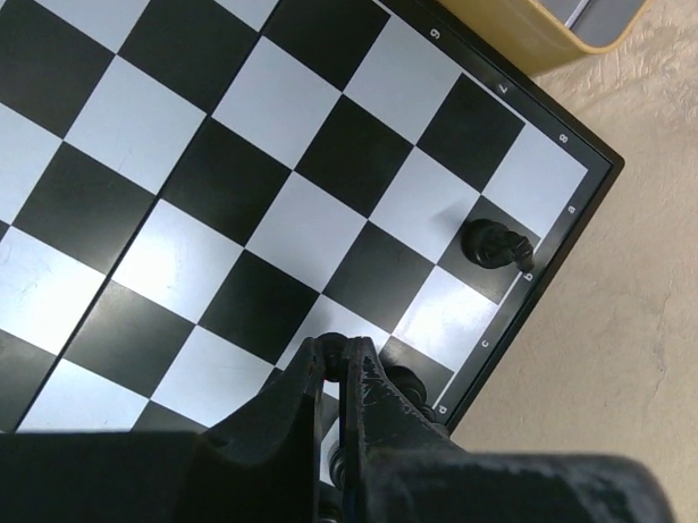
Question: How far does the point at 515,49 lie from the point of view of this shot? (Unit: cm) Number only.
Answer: 16.8

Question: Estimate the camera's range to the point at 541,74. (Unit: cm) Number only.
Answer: 18.0

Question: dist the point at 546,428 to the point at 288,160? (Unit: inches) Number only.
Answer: 6.6

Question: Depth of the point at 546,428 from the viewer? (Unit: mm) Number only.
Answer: 223

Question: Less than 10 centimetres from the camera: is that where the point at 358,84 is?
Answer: No

